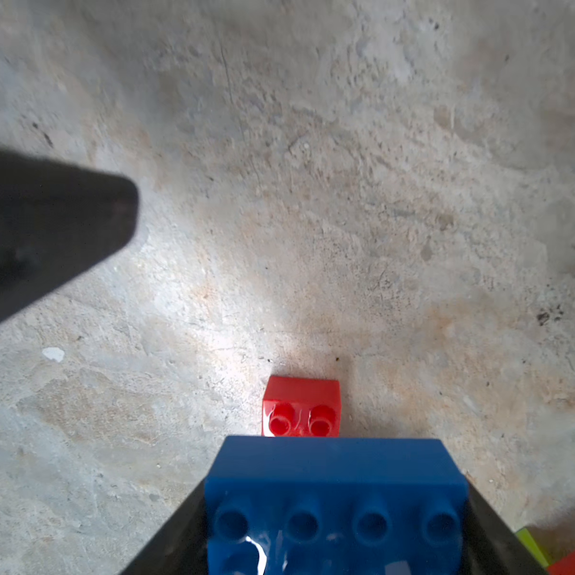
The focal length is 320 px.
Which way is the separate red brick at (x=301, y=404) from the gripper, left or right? left
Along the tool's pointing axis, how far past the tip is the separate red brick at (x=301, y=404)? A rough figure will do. ~39 millimetres
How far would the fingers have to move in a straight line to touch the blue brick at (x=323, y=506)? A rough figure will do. ~25 millimetres
